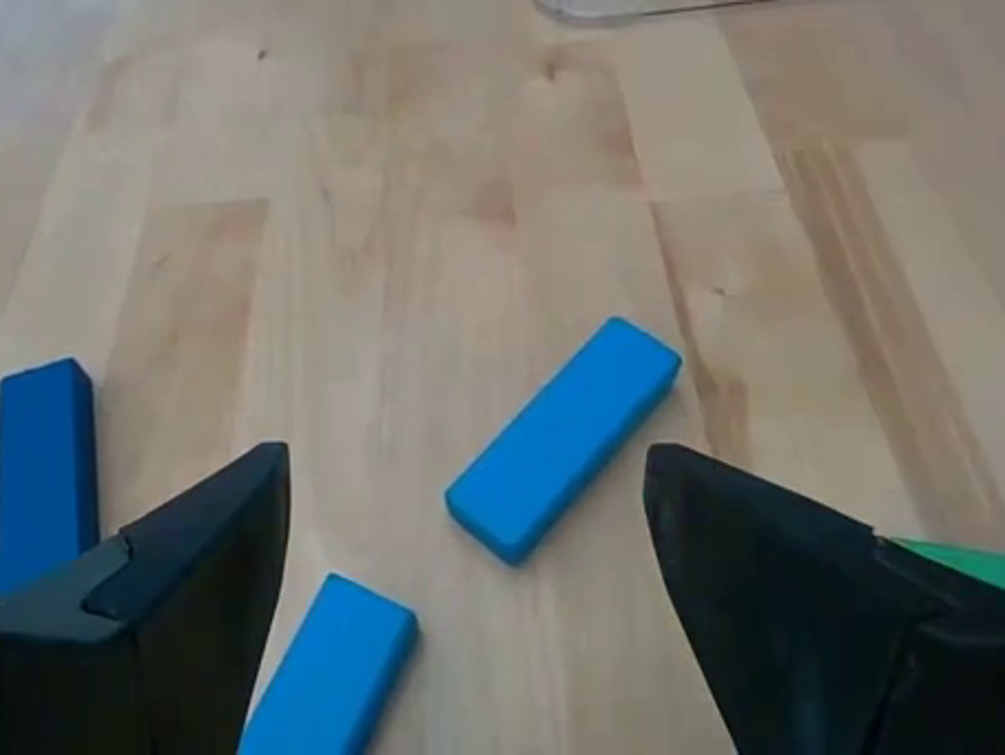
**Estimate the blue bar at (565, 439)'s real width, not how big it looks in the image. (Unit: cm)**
Approx. 2.6 cm.

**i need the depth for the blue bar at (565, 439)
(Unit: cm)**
Approx. 19.3 cm.

